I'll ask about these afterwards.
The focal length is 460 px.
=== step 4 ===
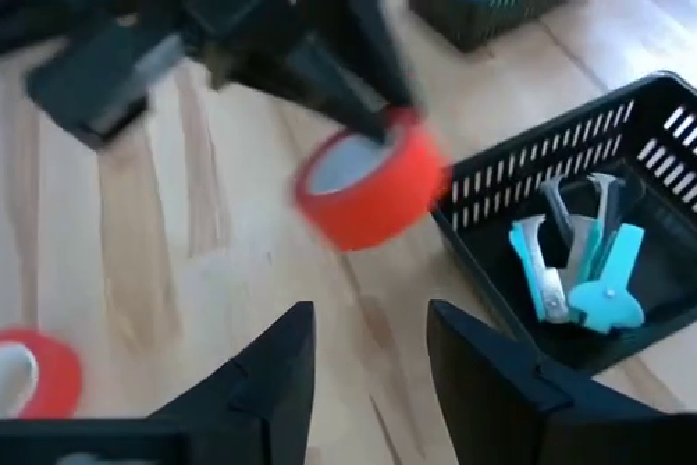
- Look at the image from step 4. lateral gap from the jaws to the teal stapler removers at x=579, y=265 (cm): 10.7 right
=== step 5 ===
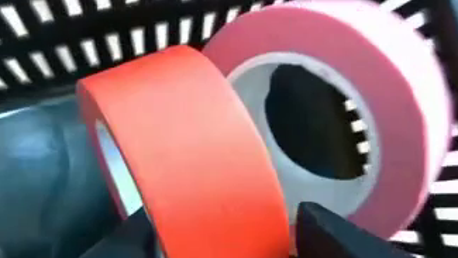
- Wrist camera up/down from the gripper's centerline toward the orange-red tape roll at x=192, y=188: up
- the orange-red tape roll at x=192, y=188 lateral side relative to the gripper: left
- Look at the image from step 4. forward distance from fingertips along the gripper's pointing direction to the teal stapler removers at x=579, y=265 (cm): 10.8
